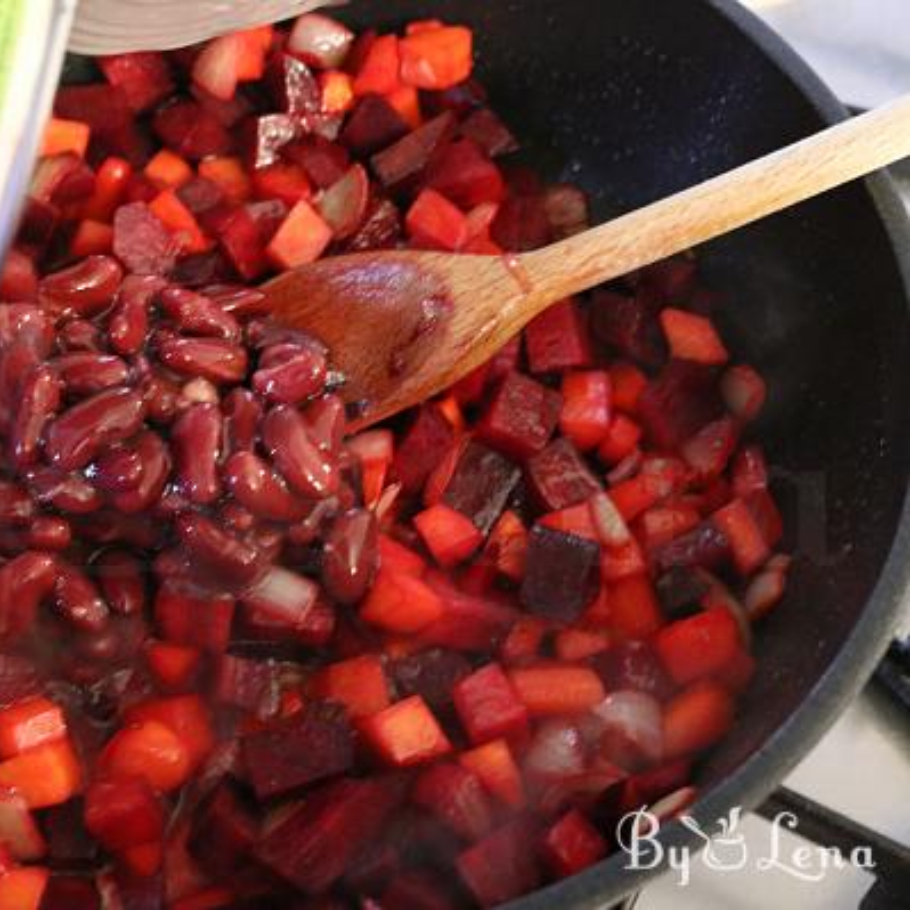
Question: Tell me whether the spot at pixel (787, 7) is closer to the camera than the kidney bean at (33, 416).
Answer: No

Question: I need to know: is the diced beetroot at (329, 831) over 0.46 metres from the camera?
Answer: No

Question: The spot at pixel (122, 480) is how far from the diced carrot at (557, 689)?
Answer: 0.082 metres

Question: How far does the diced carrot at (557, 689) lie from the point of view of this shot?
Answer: 0.350 metres

